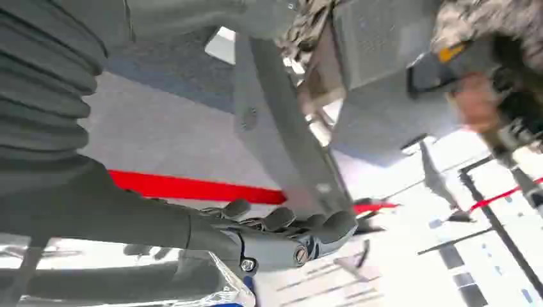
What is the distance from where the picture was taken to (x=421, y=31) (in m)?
0.66

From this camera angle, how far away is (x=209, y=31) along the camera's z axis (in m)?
1.24
